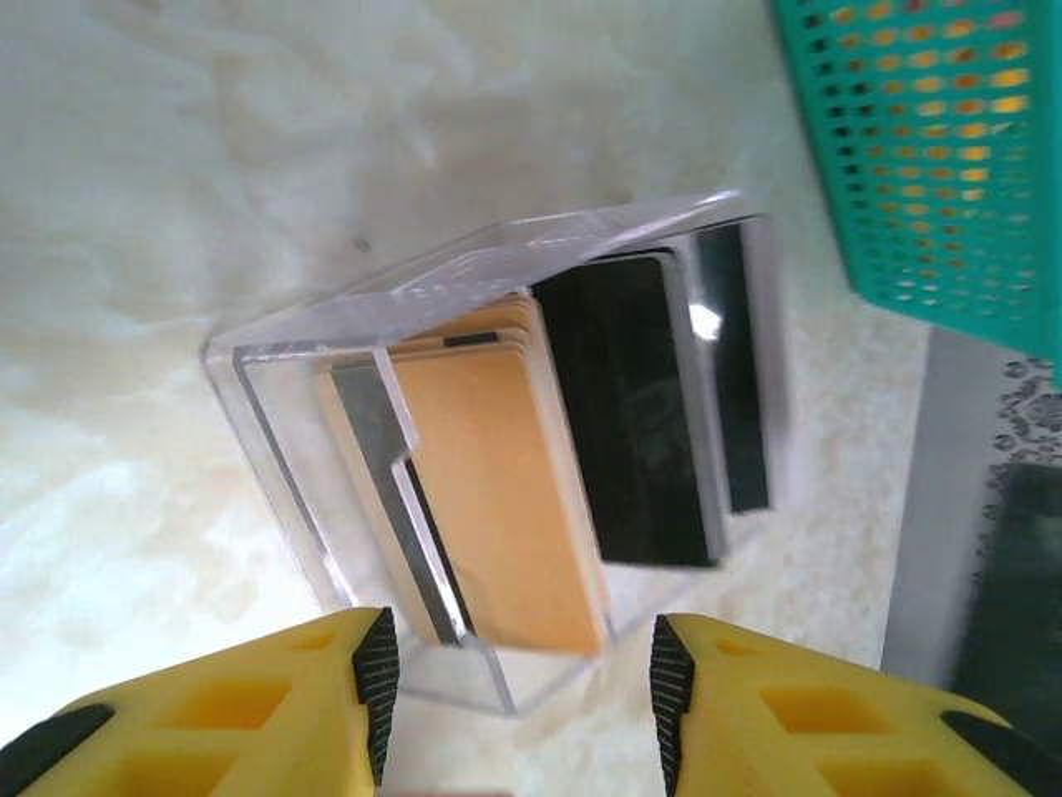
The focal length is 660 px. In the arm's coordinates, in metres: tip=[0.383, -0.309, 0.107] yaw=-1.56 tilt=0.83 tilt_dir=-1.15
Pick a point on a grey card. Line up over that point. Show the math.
Grey card: pixel (367, 415)
Where the gripper would land: (260, 503)
Error right in the picture: about 0.019 m
Error up in the picture: about 0.022 m
Picture right, in the arm's axes = (cos(yaw), sin(yaw)) = (cos(-1.56), sin(-1.56)) = (0.011, -1.000)
Picture up, in the arm's axes = (-sin(yaw), cos(yaw)) = (1.000, 0.011)
Move = error right * picture right + error up * picture up = 0.019 * (0.011, -1.000) + 0.022 * (1.000, 0.011) = (0.022, -0.019) m
Goal = tip + move = (0.383, -0.309) + (0.022, -0.019) = (0.405, -0.328) m
Distance to move = sqrt(0.022^2 + (-0.019)^2) = 0.029 m
Already lined up (within 0.02 m)? 0.029 >= 0.02, so no
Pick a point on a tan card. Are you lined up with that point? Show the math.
Tan card: pixel (505, 498)
Where the gripper would land: (260, 503)
Error right in the picture: about 0.037 m
Error up in the picture: about 0.004 m
Picture right, in the arm's axes = (cos(yaw), sin(yaw)) = (cos(-1.56), sin(-1.56)) = (0.011, -1.000)
Picture up, in the arm's axes = (-sin(yaw), cos(yaw)) = (1.000, 0.011)
Move = error right * picture right + error up * picture up = 0.037 * (0.011, -1.000) + 0.004 * (1.000, 0.011) = (0.004, -0.037) m
Goal = tip + move = (0.383, -0.309) + (0.004, -0.037) = (0.387, -0.346) m
Distance to move = sqrt(0.004^2 + (-0.037)^2) = 0.037 m
Lined up (within 0.02 m)? 0.037 >= 0.02, so no
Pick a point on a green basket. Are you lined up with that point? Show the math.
Green basket: pixel (930, 166)
Where the gripper would land: (260, 503)
Error right in the picture: about 0.266 m
Error up in the picture: about 0.106 m
Picture right, in the arm's axes = (cos(yaw), sin(yaw)) = (cos(-1.56), sin(-1.56)) = (0.011, -1.000)
Picture up, in the arm's axes = (-sin(yaw), cos(yaw)) = (1.000, 0.011)
Move = error right * picture right + error up * picture up = 0.266 * (0.011, -1.000) + 0.106 * (1.000, 0.011) = (0.109, -0.265) m
Goal = tip + move = (0.383, -0.309) + (0.109, -0.265) = (0.492, -0.574) m
Distance to move = sqrt(0.109^2 + (-0.265)^2) = 0.287 m
Lined up (within 0.02 m)? 0.287 >= 0.02, so no
